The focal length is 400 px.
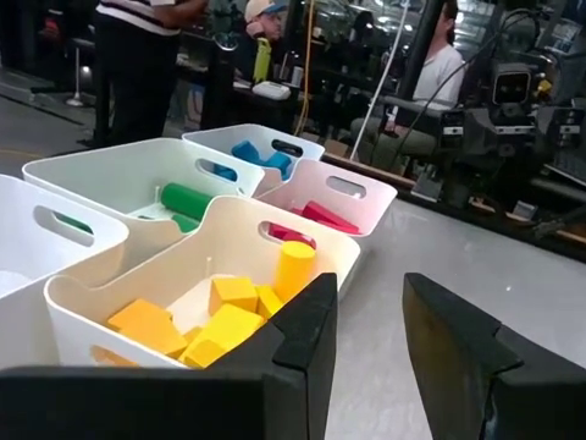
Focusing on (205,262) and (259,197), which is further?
(259,197)

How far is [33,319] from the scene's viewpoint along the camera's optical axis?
21.5 cm

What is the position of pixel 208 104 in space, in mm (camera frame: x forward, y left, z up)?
(2007, 417, 573)

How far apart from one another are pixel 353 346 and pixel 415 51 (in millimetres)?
884

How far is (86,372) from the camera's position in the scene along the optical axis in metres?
0.039

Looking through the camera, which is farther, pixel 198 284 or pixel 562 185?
pixel 562 185

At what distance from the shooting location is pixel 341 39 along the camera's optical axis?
307.0 cm

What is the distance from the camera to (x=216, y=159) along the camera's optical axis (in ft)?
1.568

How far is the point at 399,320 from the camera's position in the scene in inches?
15.24

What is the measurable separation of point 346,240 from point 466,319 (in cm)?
26.7

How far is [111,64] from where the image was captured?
1.563 meters

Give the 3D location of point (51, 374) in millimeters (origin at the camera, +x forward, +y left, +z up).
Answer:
(39, 23, -15)

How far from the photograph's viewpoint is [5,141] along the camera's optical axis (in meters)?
2.837

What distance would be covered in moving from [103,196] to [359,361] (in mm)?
302

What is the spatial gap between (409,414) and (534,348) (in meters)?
0.259

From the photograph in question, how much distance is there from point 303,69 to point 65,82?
9.068 ft

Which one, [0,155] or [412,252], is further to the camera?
[0,155]

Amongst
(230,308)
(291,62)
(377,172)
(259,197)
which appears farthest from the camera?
(291,62)

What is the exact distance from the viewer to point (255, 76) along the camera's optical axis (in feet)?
7.497

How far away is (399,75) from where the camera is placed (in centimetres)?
105.6

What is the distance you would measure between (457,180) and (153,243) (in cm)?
58.0

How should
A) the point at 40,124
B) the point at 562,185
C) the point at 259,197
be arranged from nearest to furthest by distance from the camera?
the point at 259,197
the point at 562,185
the point at 40,124

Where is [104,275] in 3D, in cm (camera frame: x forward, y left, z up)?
(25.7, 11.8, -3.5)
